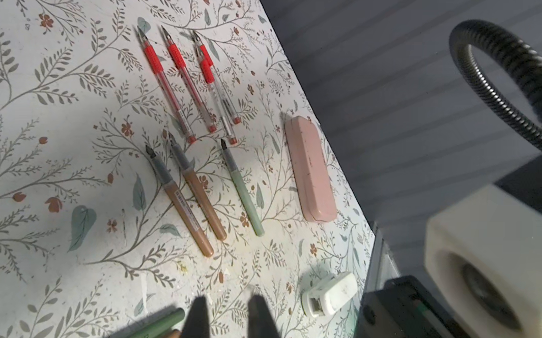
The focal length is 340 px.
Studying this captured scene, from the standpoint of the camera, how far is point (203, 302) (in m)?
0.10

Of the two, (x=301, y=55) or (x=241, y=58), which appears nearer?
(x=241, y=58)

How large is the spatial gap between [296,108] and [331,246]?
241 mm

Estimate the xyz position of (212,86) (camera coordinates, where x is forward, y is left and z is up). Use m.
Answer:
(0.451, 0.080, 0.107)

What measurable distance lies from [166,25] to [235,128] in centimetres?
15.8

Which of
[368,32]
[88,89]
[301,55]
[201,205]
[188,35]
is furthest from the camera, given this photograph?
[301,55]

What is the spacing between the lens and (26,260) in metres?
0.21

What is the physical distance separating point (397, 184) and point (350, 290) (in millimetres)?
339

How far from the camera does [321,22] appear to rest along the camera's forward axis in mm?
725

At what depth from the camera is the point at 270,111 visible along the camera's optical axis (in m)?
0.57

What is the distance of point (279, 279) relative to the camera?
0.46 m

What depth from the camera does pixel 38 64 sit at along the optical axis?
0.823 ft

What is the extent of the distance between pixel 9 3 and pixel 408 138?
2.347ft

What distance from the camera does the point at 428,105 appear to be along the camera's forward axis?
0.72 metres

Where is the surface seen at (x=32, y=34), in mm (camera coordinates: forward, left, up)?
(252, 199, 104)

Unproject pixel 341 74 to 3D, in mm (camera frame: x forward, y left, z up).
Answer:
(753, -150, 195)

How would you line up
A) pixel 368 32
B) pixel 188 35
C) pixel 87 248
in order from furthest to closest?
1. pixel 368 32
2. pixel 188 35
3. pixel 87 248

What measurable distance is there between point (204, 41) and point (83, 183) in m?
0.28

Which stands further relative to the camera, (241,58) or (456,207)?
(241,58)

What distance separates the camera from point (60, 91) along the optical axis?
262mm

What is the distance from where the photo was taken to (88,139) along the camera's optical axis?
0.27 metres

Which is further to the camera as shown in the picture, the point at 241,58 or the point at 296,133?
the point at 296,133
